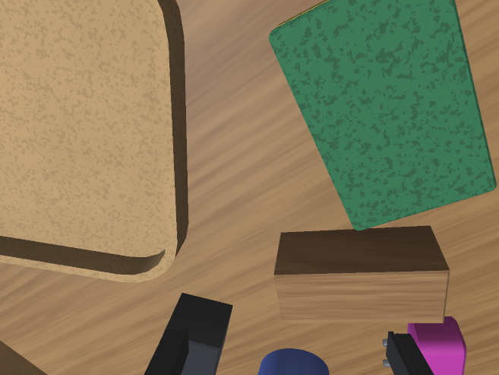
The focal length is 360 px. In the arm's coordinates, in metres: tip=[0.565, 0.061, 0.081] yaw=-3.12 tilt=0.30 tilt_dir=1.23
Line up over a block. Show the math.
Block: at (361, 276)
Spot straight below the gripper: (299, 224)
Offset right in the picture ≈ 0.030 m
Offset up in the picture ≈ -0.001 m
Picture right, in the arm's axes = (cos(yaw), sin(yaw)) = (cos(-3.12), sin(-3.12)) = (-1.000, -0.022)
Picture up, in the arm's axes = (-sin(yaw), cos(yaw)) = (0.022, -1.000)
Move = offset right × picture right + offset up × picture up = 0.030 × (-1.000, -0.022) + (-0.001) × (0.022, -1.000) = (-0.030, 0.000) m
Target = tip + move = (0.565, 0.061) + (-0.030, 0.000) = (0.535, 0.061) m
Distance to move = √((-0.030)² + 0.000²) = 0.030 m
Already lined up (within 0.02 m)? 0.030 ≥ 0.02, so no
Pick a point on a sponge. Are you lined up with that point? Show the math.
Sponge: at (388, 99)
Spot straight below the gripper: (299, 224)
Offset right in the picture ≈ 0.030 m
Offset up in the picture ≈ 0.076 m
Picture right, in the arm's axes = (cos(yaw), sin(yaw)) = (cos(-3.12), sin(-3.12)) = (-1.000, -0.022)
Picture up, in the arm's axes = (-sin(yaw), cos(yaw)) = (0.022, -1.000)
Move = offset right × picture right + offset up × picture up = 0.030 × (-1.000, -0.022) + 0.076 × (0.022, -1.000) = (-0.028, -0.077) m
Target = tip + move = (0.565, 0.061) + (-0.028, -0.077) = (0.537, -0.016) m
Distance to move = √((-0.028)² + (-0.077)²) = 0.082 m
Lined up (within 0.02 m)? 0.082 ≥ 0.02, so no
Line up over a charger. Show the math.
Charger: at (440, 351)
Spot straight below the gripper: (299, 224)
Offset right in the picture ≈ 0.081 m
Offset up in the picture ≈ -0.058 m
Picture right, in the arm's axes = (cos(yaw), sin(yaw)) = (cos(-3.12), sin(-3.12)) = (-1.000, -0.022)
Picture up, in the arm's axes = (-sin(yaw), cos(yaw)) = (0.022, -1.000)
Move = offset right × picture right + offset up × picture up = 0.081 × (-1.000, -0.022) + (-0.058) × (0.022, -1.000) = (-0.082, 0.056) m
Target = tip + move = (0.565, 0.061) + (-0.082, 0.056) = (0.483, 0.117) m
Distance to move = √((-0.082)² + 0.056²) = 0.099 m
Already lined up (within 0.02 m)? 0.099 ≥ 0.02, so no
